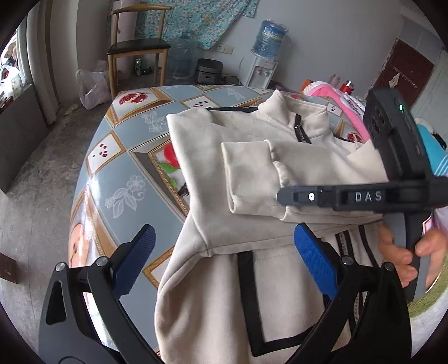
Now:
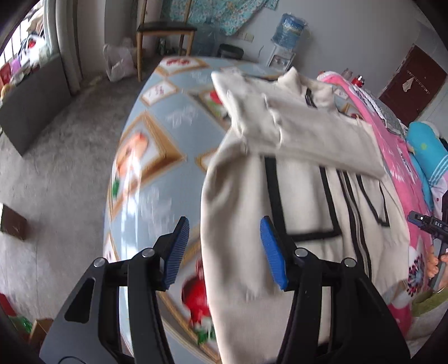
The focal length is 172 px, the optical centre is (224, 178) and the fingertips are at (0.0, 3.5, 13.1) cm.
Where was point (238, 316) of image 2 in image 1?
out of view
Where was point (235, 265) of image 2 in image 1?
out of view
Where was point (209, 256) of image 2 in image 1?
out of view
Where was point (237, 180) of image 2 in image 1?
[200, 297]
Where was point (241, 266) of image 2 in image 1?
out of view
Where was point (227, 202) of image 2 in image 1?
[188, 328]
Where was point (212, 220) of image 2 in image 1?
[171, 352]
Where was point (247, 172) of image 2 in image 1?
[212, 283]
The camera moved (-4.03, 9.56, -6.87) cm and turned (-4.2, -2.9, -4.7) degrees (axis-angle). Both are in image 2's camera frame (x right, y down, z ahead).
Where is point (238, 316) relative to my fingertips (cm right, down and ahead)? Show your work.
Same point in image 1: out of view, so can't triangulate
Estimated depth ~ 12.0 cm
Right of the camera ~ 1.3 cm
Down from the camera ~ 12.8 cm
Offset = (right, down, depth) - fingertips = (1.3, 12.8, 12.0) - (0.0, 3.5, 13.1) = (1.3, 9.3, -1.1) cm
Between the fingers? no
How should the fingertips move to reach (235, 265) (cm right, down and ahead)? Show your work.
Same point in image 1: out of view, so can't triangulate
Estimated depth ~ 14.7 cm
Right of the camera ~ 1.0 cm
Down from the camera ~ 8.3 cm
Offset = (right, down, depth) - fingertips = (1.0, 8.3, 14.7) - (0.0, 3.5, 13.1) = (1.0, 4.8, 1.6) cm
Between the fingers? no
